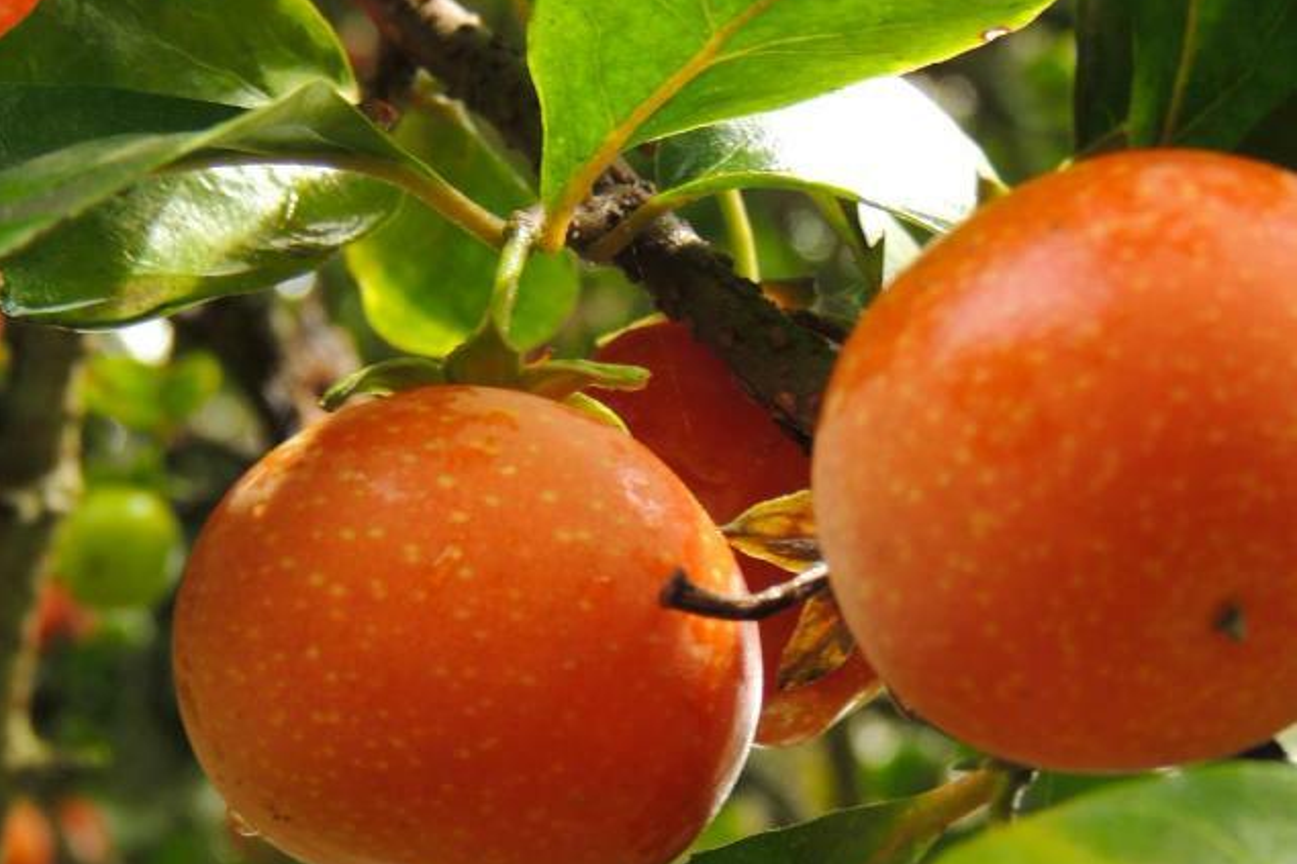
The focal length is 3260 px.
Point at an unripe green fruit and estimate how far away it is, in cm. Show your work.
Position in the image: (119, 548)
Endpoints: (84, 603), (156, 493)
Apparent span = sqrt((156 - 84)**2 + (603 - 493)**2) = 131 px
Actual span ~ 4.5 cm
Depth = focal length * actual span / apparent span = 3260 * 4.5 / 131 = 112.0 cm
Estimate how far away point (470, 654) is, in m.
0.541
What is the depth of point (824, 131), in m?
0.605
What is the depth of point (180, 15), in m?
0.577
